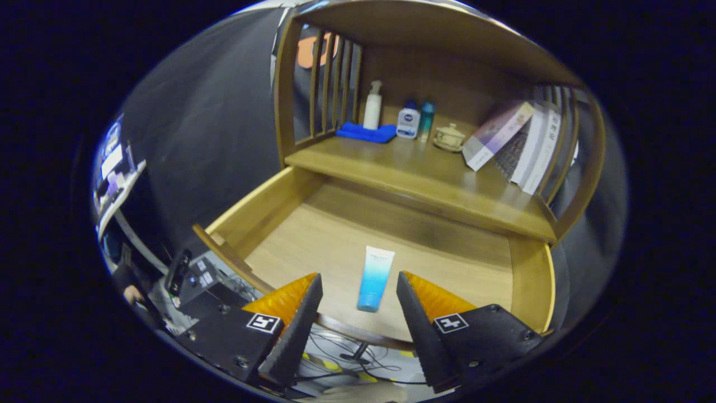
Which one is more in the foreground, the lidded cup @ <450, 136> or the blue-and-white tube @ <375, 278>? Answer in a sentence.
Between the lidded cup @ <450, 136> and the blue-and-white tube @ <375, 278>, the lens is nearest to the blue-and-white tube.

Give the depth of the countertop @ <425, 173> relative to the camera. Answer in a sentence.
From where the picture was taken, the countertop @ <425, 173> is about 292mm away.

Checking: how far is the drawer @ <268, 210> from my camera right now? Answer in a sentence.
Looking through the camera, the drawer @ <268, 210> is about 287mm away.

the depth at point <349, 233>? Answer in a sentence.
From the lens, point <349, 233> is about 322mm away.

